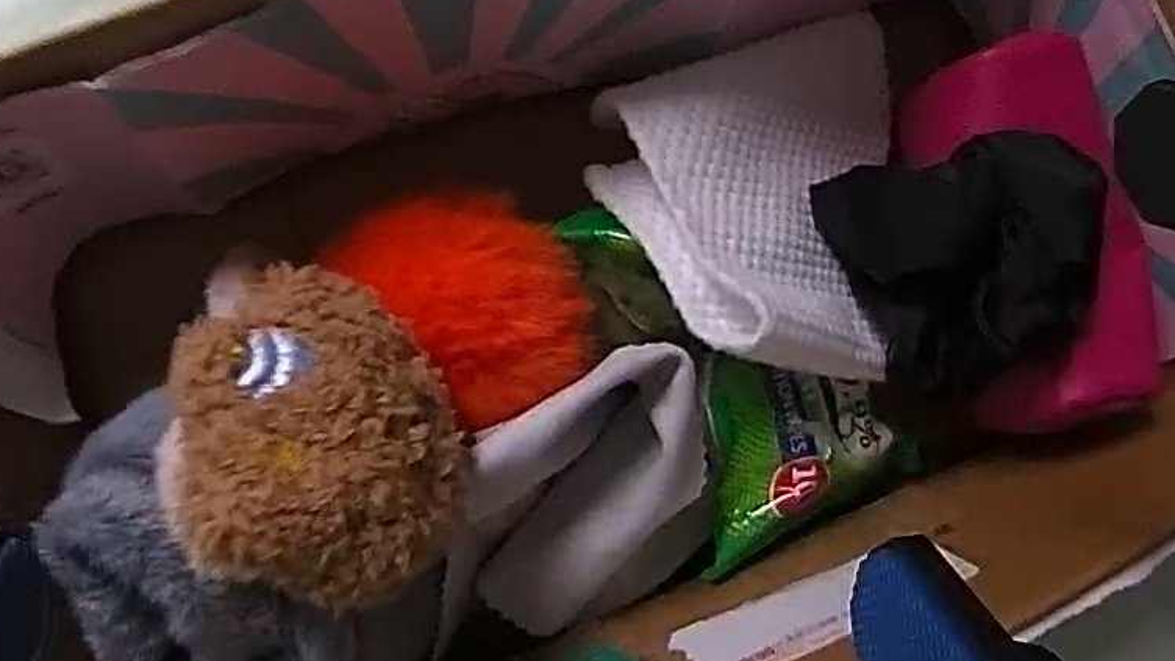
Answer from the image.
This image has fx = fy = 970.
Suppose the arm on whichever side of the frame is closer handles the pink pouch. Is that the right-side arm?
yes
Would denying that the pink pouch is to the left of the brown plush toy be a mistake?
no
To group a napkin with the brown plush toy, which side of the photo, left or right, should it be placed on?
left
